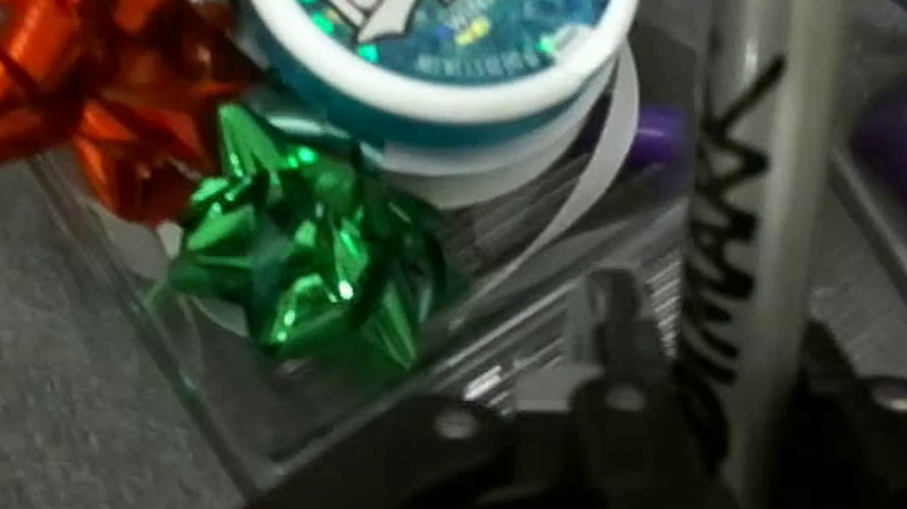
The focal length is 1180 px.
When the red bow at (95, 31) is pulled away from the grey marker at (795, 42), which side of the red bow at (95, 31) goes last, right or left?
right
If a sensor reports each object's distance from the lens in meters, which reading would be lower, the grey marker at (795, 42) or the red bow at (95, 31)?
the grey marker
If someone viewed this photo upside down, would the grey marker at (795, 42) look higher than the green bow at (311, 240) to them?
no
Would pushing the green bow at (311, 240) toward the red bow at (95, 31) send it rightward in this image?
no
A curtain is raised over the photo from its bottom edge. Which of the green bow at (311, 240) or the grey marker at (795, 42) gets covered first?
the green bow
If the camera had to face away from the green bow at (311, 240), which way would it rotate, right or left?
right
